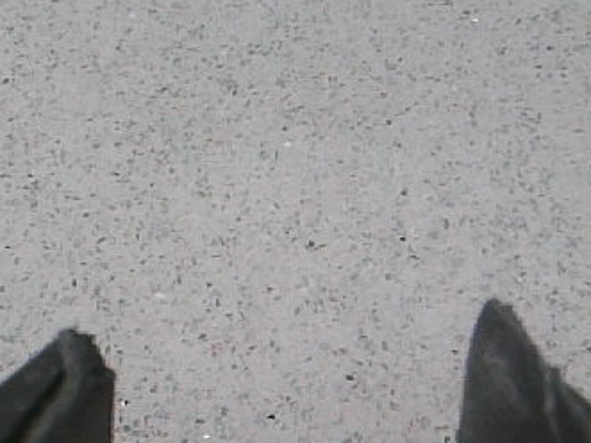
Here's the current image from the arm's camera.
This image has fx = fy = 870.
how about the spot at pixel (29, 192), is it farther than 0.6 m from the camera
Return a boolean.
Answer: False
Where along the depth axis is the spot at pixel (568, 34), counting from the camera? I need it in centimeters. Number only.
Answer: 35.9
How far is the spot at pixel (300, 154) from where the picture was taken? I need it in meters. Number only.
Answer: 0.339
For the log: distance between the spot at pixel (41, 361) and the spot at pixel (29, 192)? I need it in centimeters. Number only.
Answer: 25.1
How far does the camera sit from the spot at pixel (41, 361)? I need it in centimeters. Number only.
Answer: 10.3
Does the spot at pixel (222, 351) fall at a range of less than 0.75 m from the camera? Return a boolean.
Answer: True
